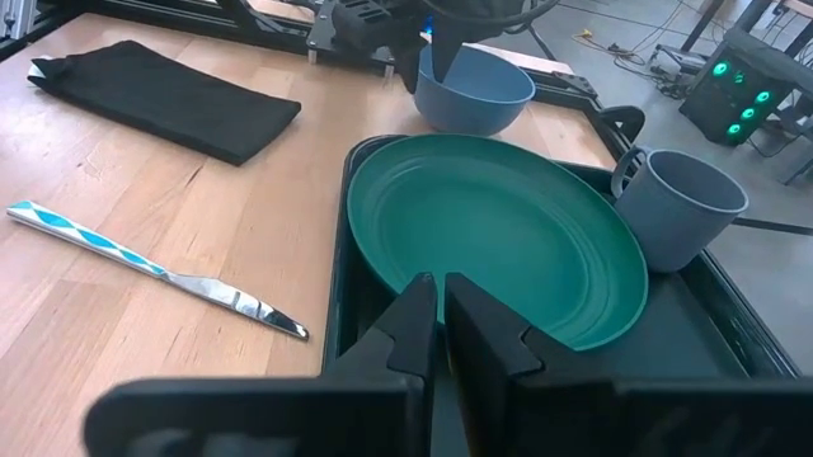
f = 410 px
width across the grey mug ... 11.6 centimeters
